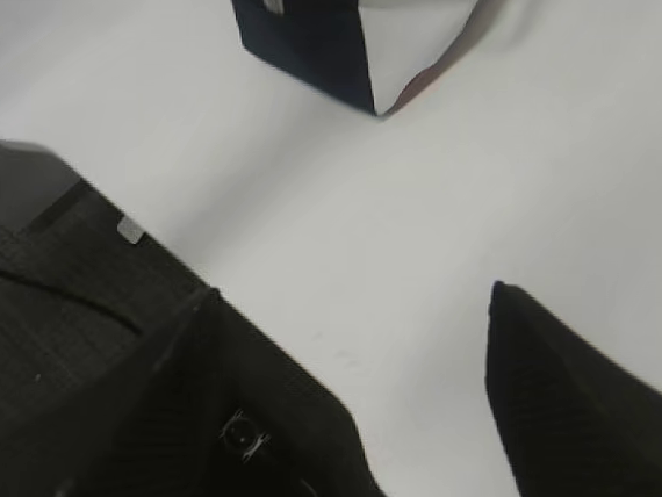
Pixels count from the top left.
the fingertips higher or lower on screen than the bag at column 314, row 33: Lower
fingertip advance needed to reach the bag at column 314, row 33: 33 centimeters
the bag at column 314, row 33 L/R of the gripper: Left
